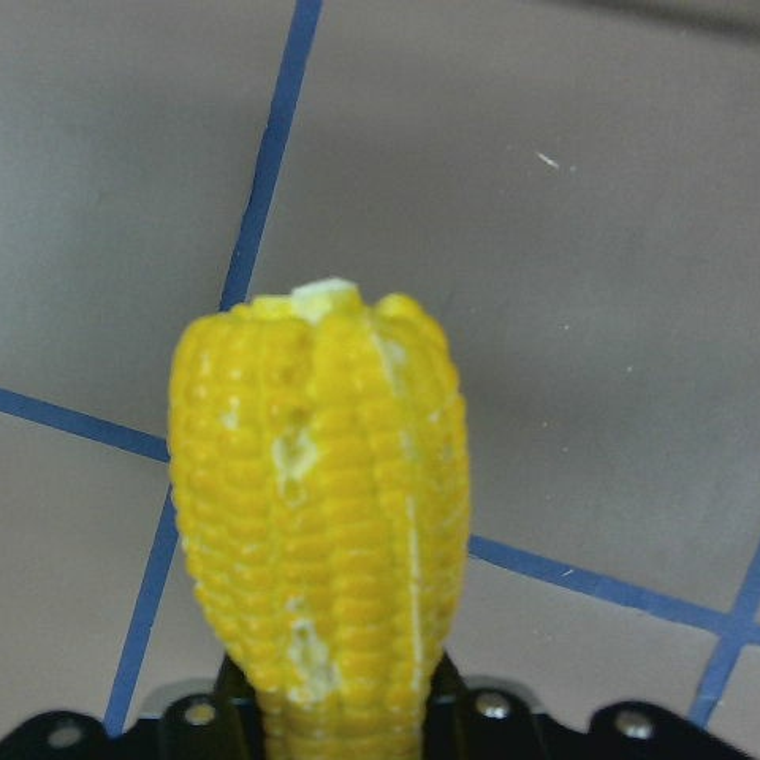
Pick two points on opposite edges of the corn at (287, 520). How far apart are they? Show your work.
True size ~ 4.9 cm
Opposite edges: (178, 520), (467, 520)
Size in the image = 467 - 178 = 289 px
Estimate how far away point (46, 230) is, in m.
0.335
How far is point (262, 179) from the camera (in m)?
0.316
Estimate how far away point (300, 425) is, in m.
0.113
